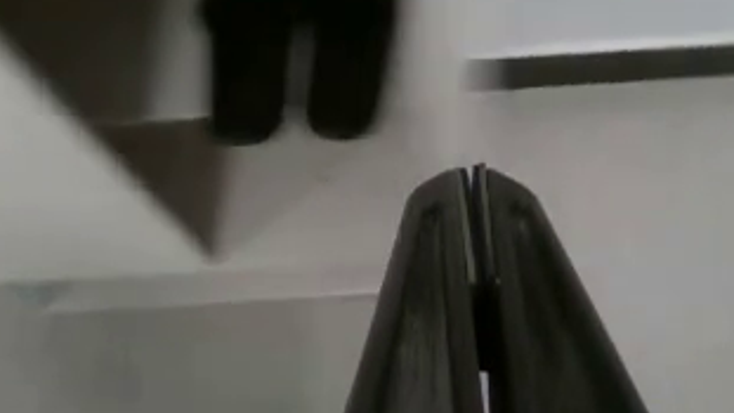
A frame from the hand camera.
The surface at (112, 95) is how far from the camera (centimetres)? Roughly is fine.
78 cm

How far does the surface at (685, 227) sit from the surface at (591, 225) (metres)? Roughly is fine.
0.13 m

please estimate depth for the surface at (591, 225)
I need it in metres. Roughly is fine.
1.06 m

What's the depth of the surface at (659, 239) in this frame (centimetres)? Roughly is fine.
104 cm

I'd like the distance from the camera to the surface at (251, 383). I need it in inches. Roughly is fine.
41 in

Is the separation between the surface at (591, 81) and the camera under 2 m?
Yes

